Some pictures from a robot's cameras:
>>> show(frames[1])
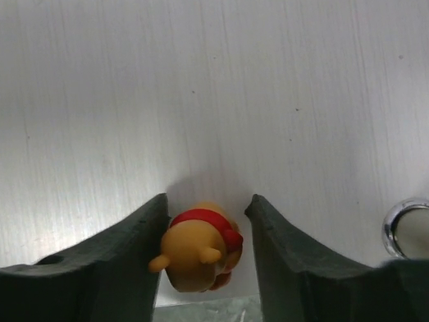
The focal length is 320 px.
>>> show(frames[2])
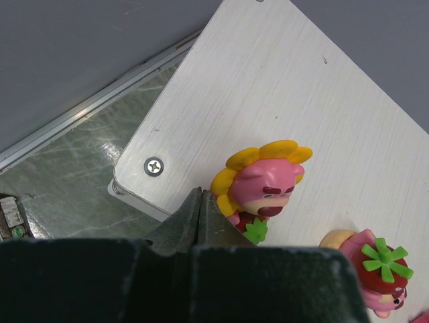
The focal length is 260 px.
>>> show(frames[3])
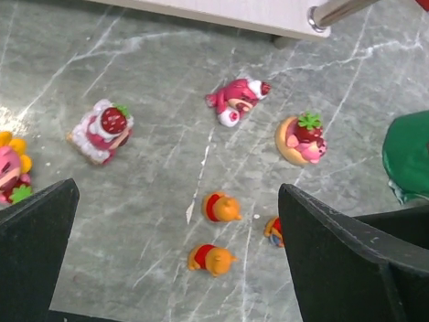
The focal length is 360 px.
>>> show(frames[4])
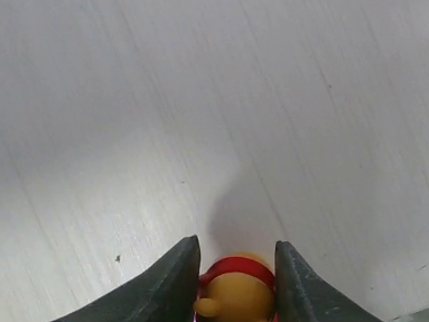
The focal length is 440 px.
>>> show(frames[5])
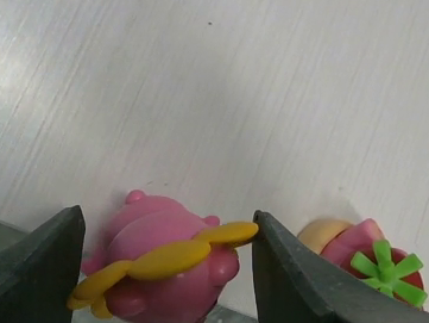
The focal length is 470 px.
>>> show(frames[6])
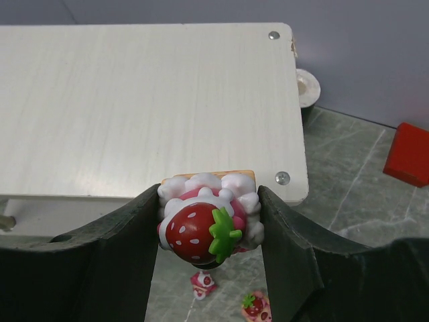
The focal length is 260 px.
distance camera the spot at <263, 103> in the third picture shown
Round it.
Approximately 44 centimeters

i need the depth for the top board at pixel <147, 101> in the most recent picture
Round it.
Approximately 25 centimeters

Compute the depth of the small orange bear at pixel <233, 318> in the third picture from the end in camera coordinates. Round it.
Approximately 12 centimeters

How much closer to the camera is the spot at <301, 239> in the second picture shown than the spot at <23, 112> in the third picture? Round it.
10 centimeters

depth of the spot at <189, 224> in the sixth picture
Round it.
Approximately 10 centimeters

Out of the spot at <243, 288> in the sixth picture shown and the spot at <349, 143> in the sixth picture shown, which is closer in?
The spot at <243, 288> in the sixth picture shown

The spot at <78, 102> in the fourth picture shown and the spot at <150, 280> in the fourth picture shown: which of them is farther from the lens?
The spot at <78, 102> in the fourth picture shown

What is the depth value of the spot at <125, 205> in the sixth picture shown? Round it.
Approximately 11 centimeters

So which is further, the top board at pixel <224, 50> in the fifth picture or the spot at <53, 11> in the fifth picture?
The top board at pixel <224, 50> in the fifth picture

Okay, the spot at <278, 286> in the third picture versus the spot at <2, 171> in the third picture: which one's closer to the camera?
The spot at <2, 171> in the third picture

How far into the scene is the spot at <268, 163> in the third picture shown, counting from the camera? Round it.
Approximately 44 centimeters

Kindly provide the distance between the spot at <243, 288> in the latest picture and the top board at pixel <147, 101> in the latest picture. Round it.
Approximately 40 centimeters

